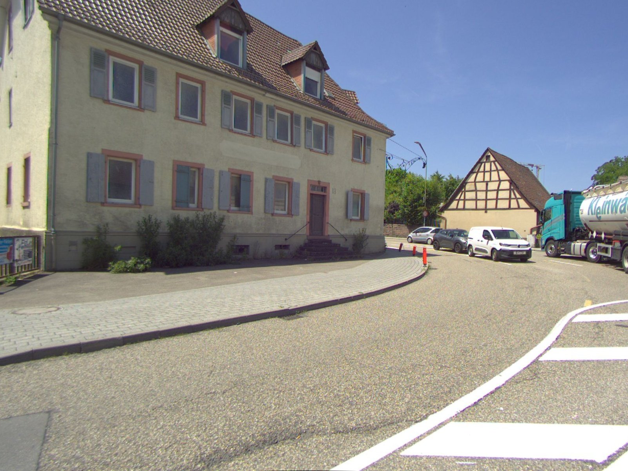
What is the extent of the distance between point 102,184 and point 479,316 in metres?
11.5

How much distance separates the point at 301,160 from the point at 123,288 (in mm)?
11532

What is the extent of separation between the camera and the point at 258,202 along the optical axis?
1691 centimetres

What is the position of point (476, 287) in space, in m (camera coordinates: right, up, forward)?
(4.45, -1.37, 10.60)

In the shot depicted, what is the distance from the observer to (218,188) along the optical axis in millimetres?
15382

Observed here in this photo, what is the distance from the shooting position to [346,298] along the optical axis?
8570 millimetres

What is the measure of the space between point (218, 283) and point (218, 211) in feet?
20.6

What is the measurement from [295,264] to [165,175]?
563 cm

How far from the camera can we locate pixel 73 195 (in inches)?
464

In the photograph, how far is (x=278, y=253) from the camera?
17559 mm

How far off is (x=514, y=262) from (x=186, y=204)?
15.1 m

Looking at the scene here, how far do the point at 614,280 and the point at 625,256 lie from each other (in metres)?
4.31

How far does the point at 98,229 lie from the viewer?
40.2 feet

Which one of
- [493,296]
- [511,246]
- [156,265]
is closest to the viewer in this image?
[493,296]

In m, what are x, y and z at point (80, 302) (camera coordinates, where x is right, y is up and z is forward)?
(-4.37, -1.21, 7.17)

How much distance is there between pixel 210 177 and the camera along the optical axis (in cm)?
1512

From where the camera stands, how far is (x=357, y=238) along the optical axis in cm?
2144

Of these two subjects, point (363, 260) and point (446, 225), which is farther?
point (446, 225)

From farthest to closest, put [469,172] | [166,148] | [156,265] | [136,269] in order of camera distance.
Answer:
[469,172]
[166,148]
[156,265]
[136,269]

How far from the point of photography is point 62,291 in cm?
823

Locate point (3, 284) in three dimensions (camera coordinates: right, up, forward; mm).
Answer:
(-7181, -1082, 8861)

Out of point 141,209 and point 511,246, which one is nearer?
point 141,209

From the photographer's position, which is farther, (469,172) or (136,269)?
(469,172)
